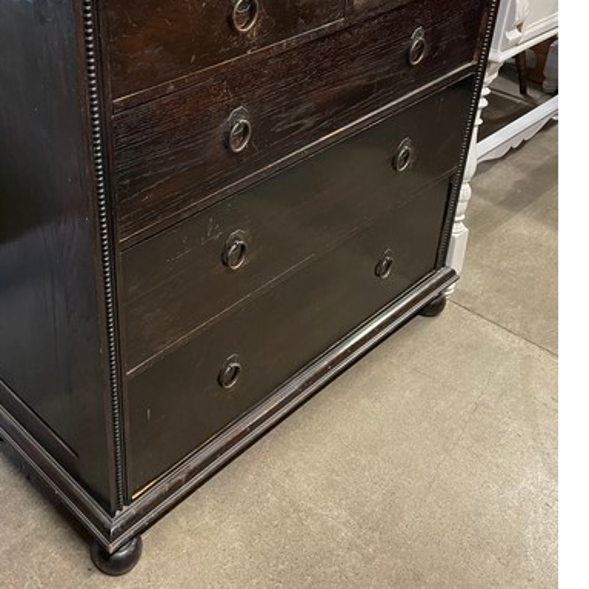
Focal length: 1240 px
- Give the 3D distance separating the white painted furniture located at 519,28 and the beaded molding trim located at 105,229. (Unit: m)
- Approx. 1.25 m
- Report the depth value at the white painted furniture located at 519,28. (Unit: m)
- Approx. 2.70 m
